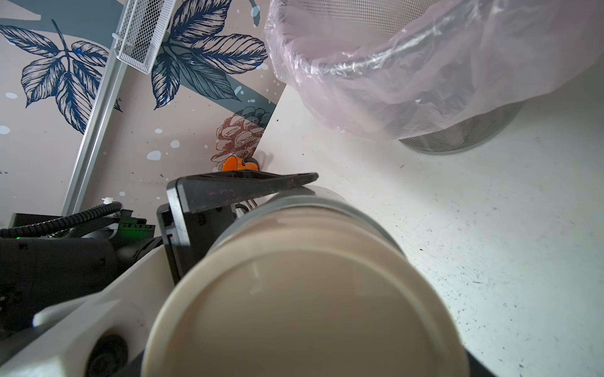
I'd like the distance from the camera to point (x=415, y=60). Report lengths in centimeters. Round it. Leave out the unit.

13

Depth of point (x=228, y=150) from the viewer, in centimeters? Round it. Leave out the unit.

71

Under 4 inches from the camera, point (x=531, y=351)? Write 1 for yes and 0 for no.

0

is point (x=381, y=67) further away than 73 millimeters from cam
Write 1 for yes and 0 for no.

1

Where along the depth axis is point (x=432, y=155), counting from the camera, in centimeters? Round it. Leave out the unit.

35

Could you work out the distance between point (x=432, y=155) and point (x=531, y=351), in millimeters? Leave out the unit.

255

